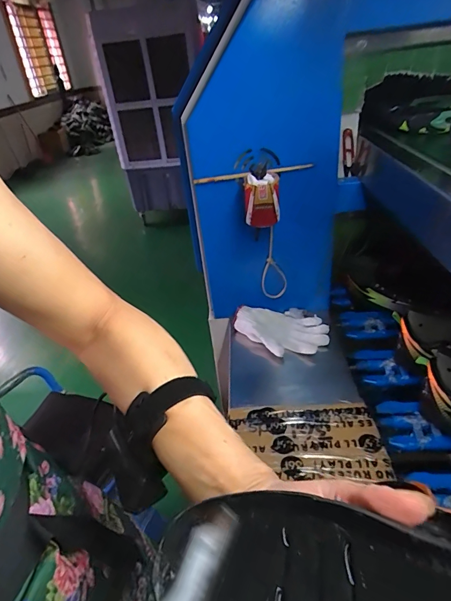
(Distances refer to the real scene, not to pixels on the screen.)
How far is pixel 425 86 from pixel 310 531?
0.773 meters

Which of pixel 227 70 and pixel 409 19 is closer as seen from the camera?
pixel 409 19

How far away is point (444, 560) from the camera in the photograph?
0.158 meters

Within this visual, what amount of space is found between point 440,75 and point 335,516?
0.749m

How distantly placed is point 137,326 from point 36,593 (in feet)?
0.645

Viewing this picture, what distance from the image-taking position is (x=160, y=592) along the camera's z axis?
20.8 centimetres

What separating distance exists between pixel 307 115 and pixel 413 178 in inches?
16.51

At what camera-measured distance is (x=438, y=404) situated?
24.70 inches

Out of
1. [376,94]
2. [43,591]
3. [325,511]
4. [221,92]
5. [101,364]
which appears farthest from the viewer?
[221,92]

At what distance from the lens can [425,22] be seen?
1.850 feet

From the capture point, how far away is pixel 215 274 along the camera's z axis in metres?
0.893

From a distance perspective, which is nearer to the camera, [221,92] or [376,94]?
[376,94]

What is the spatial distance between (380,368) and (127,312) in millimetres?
585

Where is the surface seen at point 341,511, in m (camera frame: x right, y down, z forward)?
(0.058, 0.105, 0.194)

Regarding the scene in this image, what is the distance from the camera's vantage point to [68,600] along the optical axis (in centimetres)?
27.5

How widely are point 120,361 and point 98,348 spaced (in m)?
0.030

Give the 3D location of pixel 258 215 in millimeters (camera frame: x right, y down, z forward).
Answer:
(62, -158, 704)

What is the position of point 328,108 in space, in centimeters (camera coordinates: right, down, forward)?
(20.4, -38.2, 74.5)

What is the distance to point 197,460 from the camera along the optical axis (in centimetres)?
27.2

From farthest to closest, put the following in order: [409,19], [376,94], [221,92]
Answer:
1. [221,92]
2. [376,94]
3. [409,19]

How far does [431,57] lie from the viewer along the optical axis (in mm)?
638

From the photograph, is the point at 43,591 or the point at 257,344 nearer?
the point at 43,591

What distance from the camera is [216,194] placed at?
2.550 feet
